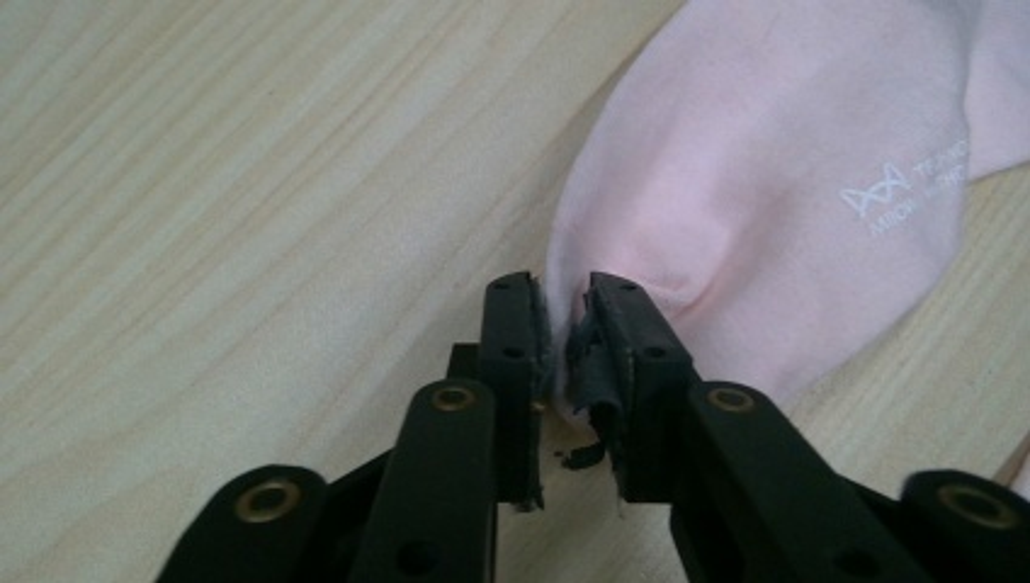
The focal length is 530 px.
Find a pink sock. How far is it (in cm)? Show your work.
Pixel: (805, 120)
Opposite edges: (562, 201), (963, 201)
Apparent size = 963 - 562 = 401 px
True size ≈ 7.2 cm
Distance from the camera = focal length * true size / apparent size = 530 * 7.2 / 401 = 9.5 cm
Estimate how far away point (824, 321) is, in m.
0.094
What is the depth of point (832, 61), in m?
0.103
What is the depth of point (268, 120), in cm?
13.0
